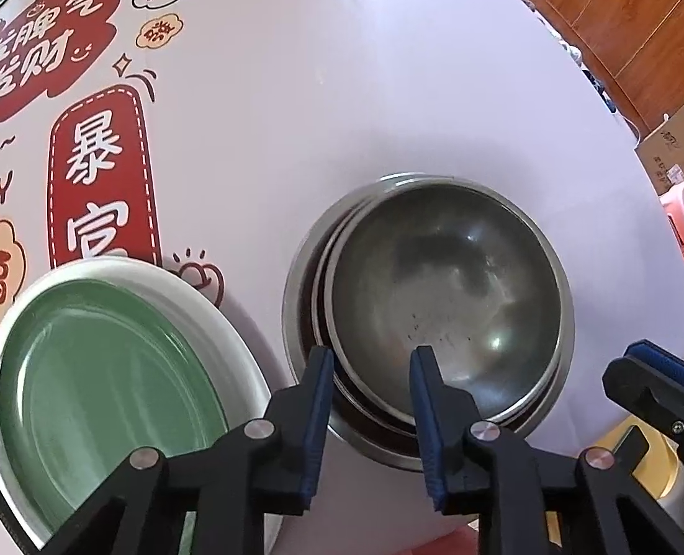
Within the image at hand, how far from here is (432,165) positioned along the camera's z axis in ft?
0.845

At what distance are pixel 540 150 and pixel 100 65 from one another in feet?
1.342

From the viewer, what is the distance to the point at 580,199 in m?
0.261

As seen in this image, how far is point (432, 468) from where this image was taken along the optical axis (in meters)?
0.072

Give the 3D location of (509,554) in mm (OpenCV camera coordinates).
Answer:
(25, 44, 44)

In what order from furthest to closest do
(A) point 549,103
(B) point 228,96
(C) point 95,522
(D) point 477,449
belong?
1. (A) point 549,103
2. (B) point 228,96
3. (D) point 477,449
4. (C) point 95,522

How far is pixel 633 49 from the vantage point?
1.032 metres

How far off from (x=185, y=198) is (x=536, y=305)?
0.221 metres

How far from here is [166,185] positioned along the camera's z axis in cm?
24.0

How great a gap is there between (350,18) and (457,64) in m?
0.110

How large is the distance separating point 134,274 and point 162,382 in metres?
0.071

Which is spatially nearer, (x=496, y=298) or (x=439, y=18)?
(x=496, y=298)

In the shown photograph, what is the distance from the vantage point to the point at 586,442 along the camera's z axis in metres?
0.210

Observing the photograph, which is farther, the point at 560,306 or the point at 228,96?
the point at 228,96

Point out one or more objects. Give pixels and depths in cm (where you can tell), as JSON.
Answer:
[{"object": "printed red-and-white decal", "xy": [33, 47]}, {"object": "white plate", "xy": [234, 341], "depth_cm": 19.8}, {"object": "green plate", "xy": [100, 381], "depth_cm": 17.5}, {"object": "table", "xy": [368, 59], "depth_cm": 28.3}]

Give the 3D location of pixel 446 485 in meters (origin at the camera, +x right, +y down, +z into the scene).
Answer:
(0.020, 0.042, 0.066)

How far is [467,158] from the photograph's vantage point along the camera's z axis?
0.858 ft

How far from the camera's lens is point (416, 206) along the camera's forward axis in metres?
0.166
